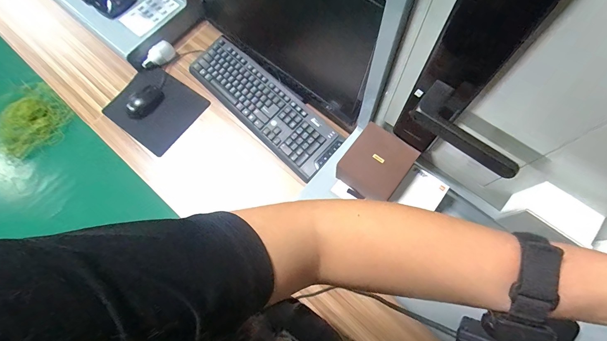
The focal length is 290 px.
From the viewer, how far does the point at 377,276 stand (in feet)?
0.729

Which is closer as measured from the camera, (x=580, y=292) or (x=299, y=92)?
(x=580, y=292)

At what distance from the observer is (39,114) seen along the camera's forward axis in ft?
6.236

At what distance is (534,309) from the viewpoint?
8.00 inches

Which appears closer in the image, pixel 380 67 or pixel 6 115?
pixel 380 67

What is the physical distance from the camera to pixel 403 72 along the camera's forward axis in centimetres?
45.2

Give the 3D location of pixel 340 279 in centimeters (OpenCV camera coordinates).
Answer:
(2.8, 8.4, 22.7)

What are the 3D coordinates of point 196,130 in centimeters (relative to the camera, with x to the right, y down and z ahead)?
(-30.8, -11.6, 84.6)

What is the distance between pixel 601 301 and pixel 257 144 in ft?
2.869

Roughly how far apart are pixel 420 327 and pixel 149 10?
44.21 inches

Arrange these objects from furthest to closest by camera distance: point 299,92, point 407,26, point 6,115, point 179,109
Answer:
1. point 6,115
2. point 179,109
3. point 299,92
4. point 407,26

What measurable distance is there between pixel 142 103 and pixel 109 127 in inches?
5.60

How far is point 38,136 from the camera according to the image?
1863 millimetres

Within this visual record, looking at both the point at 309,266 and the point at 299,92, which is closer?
the point at 309,266

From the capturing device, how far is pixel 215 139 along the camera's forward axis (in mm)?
908

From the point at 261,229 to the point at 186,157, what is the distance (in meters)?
0.820

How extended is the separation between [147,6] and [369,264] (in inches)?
39.22

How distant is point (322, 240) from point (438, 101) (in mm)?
274

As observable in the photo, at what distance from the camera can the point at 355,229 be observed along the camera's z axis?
21.9 centimetres

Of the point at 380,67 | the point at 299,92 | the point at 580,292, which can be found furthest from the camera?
the point at 299,92

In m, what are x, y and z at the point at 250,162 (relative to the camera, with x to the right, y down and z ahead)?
(-0.182, -0.028, 1.017)

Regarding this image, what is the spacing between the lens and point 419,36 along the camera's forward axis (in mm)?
383

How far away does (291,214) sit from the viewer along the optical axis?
0.225 m
